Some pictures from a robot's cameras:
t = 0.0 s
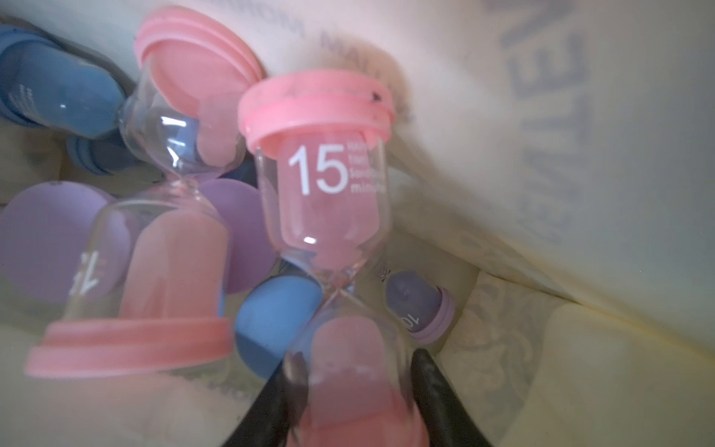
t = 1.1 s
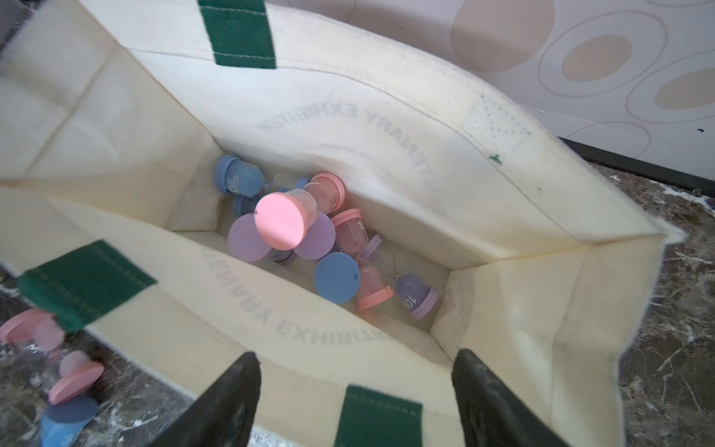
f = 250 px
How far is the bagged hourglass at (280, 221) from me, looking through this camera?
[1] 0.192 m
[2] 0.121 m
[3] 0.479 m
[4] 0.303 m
[1]

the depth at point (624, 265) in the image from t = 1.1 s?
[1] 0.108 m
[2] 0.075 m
[1]

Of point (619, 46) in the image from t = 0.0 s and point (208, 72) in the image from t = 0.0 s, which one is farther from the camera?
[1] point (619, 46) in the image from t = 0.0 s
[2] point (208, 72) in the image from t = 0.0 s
[2]

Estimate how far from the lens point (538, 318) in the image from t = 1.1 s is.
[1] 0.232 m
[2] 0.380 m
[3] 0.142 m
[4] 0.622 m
[3]

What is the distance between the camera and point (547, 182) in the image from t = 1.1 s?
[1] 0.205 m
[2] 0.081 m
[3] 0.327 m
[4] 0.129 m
[4]

